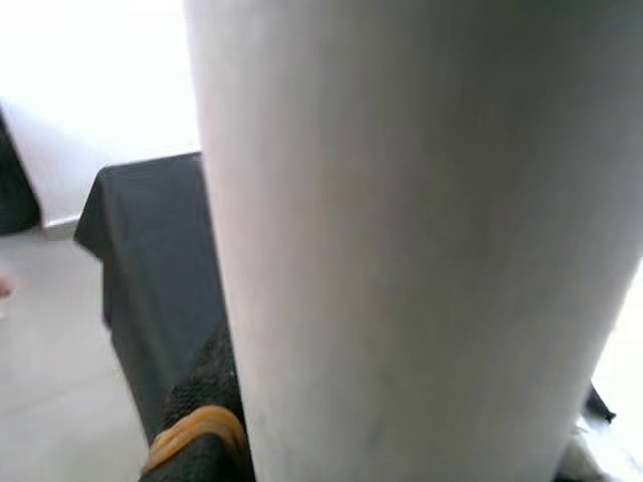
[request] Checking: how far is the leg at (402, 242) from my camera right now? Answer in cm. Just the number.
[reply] 4.7
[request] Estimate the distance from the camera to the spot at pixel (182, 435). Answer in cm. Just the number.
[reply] 6.1
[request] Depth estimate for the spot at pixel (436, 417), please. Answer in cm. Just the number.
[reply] 5.7
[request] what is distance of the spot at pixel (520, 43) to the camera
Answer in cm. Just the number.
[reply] 3.9
